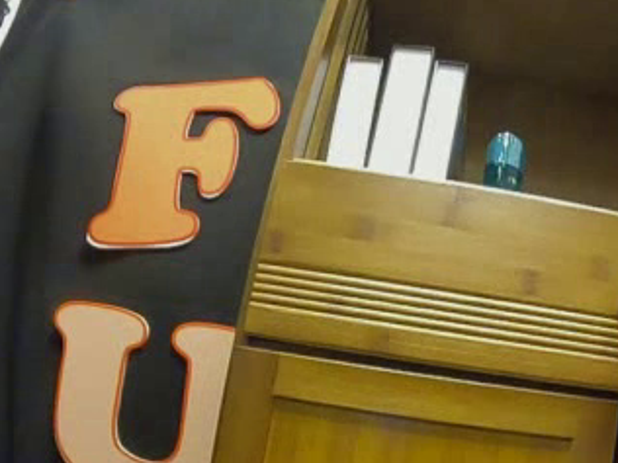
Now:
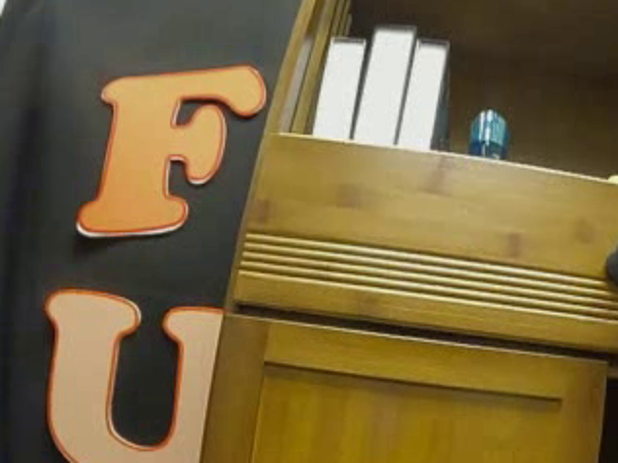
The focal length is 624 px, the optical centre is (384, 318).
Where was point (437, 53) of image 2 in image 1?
[455, 75]
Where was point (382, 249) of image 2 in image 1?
[396, 283]
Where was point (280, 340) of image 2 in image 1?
[290, 374]
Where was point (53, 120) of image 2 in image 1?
[65, 128]
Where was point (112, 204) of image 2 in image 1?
[122, 216]
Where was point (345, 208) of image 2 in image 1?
[359, 240]
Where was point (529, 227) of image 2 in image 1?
[545, 263]
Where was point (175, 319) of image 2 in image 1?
[183, 334]
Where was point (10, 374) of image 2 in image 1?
[16, 382]
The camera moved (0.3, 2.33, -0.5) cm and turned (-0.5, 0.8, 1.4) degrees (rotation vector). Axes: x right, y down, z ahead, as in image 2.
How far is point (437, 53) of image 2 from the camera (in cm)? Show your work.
In image 1: (455, 75)
Lens distortion: too large to triangulate
Depth by eye ≈ 55.2 cm
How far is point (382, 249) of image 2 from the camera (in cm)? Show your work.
In image 1: (396, 283)
Lens distortion: too large to triangulate
Depth by eye ≈ 42.9 cm
